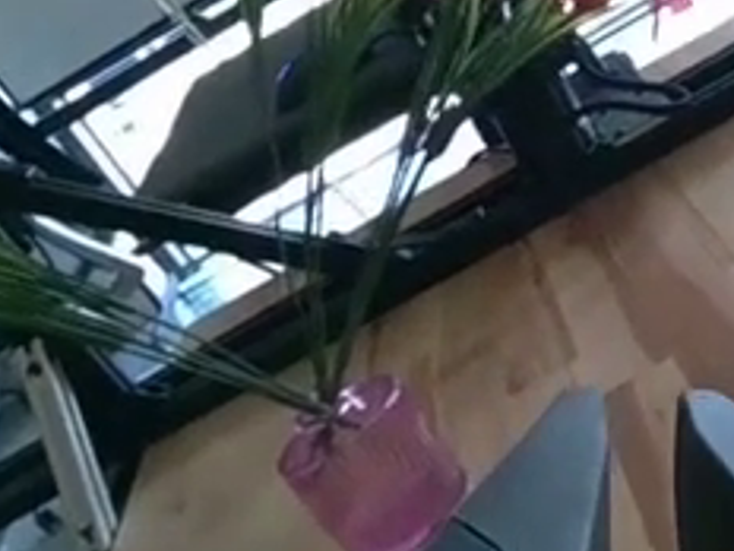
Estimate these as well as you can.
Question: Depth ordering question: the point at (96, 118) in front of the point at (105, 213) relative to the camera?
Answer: no

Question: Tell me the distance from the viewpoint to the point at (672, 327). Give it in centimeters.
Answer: 51.4

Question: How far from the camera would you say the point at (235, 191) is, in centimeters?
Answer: 109.9

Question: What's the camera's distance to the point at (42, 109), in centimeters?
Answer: 338.5

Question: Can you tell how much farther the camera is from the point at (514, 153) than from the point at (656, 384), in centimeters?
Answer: 21.9

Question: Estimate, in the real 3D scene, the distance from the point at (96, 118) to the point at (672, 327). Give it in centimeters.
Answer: 309.1

